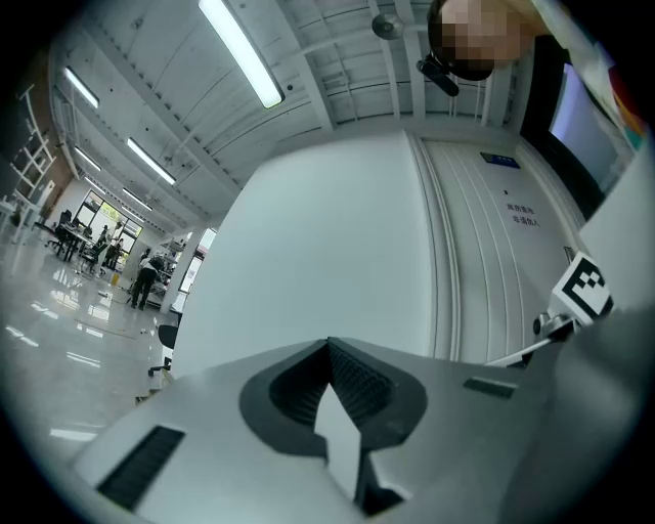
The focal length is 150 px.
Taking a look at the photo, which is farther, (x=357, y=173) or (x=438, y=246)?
(x=357, y=173)

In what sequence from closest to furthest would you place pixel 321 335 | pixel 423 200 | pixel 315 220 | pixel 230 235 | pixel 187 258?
1. pixel 321 335
2. pixel 423 200
3. pixel 315 220
4. pixel 230 235
5. pixel 187 258

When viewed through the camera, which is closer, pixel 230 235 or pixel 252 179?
pixel 230 235

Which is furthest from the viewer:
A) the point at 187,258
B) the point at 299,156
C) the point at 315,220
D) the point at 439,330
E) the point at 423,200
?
the point at 187,258

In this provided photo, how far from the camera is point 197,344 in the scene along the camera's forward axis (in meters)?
0.689

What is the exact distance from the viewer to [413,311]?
0.461 meters

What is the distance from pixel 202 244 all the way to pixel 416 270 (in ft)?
19.611

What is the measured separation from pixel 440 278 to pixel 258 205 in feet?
3.876

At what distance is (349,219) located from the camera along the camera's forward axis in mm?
716

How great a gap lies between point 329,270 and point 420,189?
1.942 ft

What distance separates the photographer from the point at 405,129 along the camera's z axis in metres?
0.945

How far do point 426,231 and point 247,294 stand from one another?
2.842ft

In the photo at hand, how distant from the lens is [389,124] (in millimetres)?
1080

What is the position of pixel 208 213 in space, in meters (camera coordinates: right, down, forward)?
(-3.217, -1.304, 3.468)

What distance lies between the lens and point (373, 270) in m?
0.570

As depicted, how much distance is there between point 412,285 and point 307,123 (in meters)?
1.965

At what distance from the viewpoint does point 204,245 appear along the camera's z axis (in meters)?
4.415

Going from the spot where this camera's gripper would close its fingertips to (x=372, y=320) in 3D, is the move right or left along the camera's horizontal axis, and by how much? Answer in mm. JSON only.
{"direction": "right", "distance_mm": 142}

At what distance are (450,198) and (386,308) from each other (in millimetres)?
653

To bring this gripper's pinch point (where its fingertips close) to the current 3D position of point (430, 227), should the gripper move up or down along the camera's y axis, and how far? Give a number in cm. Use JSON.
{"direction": "up", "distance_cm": 19.3}

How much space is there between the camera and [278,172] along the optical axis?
1.200m

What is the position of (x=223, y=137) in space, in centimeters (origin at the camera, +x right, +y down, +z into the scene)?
(-148.6, -177.6, 160.4)

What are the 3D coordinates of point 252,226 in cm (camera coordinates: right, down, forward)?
(-50.0, -23.2, 95.5)

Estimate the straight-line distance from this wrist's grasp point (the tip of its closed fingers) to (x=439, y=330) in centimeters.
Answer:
48.1

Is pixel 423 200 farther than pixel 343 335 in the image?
Yes

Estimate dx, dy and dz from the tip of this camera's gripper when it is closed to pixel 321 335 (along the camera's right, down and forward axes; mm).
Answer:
(-29, 210, 412)

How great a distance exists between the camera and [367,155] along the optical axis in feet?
3.026
